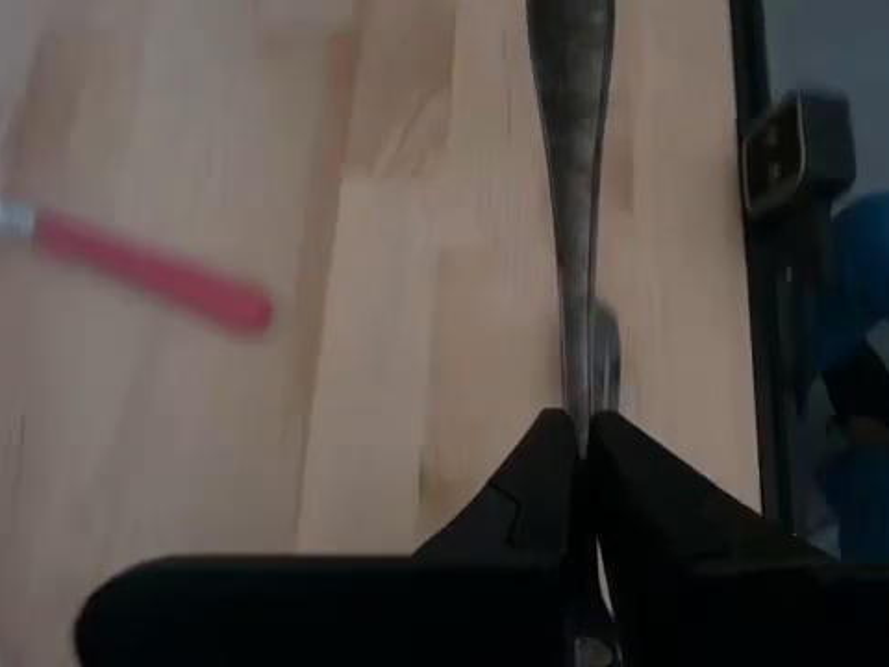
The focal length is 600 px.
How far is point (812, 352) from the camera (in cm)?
28.1
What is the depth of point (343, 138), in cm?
28.2
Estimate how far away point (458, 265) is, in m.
0.276
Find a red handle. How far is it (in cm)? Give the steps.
Position in the image: (230, 302)
Opposite edges: (35, 228), (269, 318)
Apparent span = sqrt((269 - 35)^2 + (318 - 228)^2) = 251 px
True span ≈ 10.6 cm
Distance = focal length * true span / apparent span = 600 * 10.6 / 251 = 25.3 cm
